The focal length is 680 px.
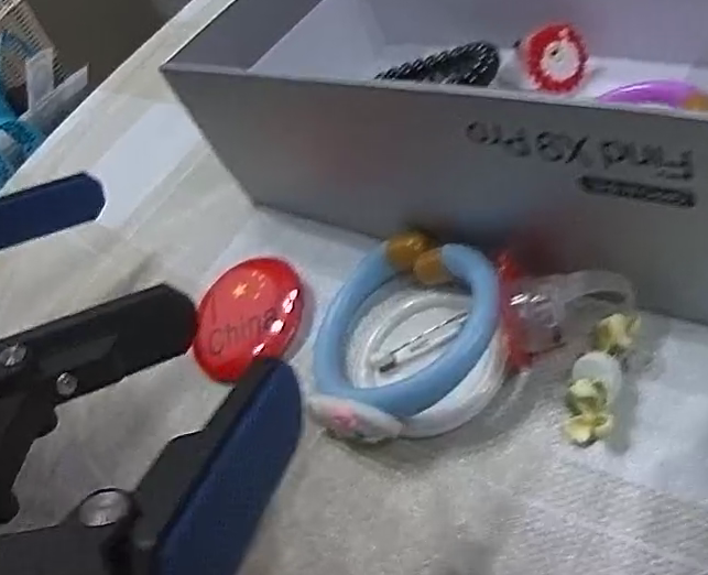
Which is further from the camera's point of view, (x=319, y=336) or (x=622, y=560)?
(x=319, y=336)

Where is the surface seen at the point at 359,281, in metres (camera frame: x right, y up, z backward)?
(0.002, 0.002, -0.193)

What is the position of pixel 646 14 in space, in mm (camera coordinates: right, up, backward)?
(90, 85, -186)

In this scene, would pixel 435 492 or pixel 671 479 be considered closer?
pixel 671 479

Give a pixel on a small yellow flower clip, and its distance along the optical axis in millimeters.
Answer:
[592,393], 135 millimeters

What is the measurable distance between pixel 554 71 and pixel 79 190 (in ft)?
0.591

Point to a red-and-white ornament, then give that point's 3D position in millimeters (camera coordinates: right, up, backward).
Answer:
(558,60), at (65, 74, -205)

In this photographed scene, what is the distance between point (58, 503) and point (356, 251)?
132 millimetres

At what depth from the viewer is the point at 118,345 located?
15.2 centimetres

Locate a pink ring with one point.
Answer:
(655, 95)

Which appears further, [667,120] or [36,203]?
[36,203]

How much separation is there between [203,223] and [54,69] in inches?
12.04

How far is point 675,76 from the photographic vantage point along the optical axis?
0.629 ft

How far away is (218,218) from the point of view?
25.8 centimetres

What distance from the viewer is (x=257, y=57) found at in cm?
23.6

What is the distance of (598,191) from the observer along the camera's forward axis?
0.125 m

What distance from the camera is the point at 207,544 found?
0.279ft

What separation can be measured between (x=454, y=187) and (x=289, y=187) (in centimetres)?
7.9

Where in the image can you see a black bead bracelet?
(443,62)

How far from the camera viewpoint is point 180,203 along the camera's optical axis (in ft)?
0.908

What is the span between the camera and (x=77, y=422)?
22.2cm
